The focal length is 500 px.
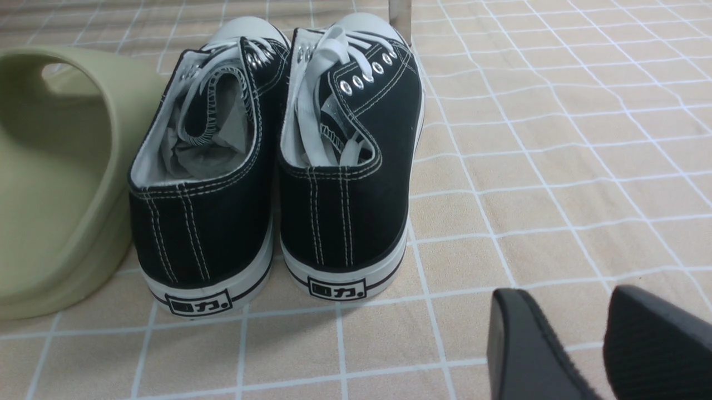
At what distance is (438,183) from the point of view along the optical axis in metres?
0.346

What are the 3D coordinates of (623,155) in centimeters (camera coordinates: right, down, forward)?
(19.1, -3.5, 36.1)

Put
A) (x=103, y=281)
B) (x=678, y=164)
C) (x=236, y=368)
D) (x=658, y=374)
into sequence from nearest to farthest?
(x=658, y=374), (x=236, y=368), (x=103, y=281), (x=678, y=164)

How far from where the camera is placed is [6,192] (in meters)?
0.309

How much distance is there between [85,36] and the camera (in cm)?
52.6

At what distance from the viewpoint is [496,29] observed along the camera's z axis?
51.1 centimetres

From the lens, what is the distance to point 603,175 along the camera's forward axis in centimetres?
34.6

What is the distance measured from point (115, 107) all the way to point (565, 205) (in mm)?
293

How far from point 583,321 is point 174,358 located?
0.690 feet

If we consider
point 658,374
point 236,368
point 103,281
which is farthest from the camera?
point 103,281

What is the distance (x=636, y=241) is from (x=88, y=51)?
0.374 meters

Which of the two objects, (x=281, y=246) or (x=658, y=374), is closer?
(x=658, y=374)

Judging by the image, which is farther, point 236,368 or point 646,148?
point 646,148

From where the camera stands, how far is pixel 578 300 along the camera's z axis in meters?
0.274

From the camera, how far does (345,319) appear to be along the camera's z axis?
26.8 cm

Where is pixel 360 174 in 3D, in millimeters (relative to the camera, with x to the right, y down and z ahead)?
(2, -14, 232)

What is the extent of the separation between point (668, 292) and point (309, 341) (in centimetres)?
19.6

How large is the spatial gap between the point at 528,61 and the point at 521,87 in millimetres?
46

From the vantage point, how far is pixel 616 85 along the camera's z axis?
42.6 cm

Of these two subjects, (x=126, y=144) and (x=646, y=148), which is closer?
(x=126, y=144)

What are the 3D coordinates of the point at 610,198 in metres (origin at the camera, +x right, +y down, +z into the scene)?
(0.165, -0.003, 0.329)

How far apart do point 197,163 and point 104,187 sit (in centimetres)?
5.5

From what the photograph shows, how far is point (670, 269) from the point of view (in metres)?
0.287
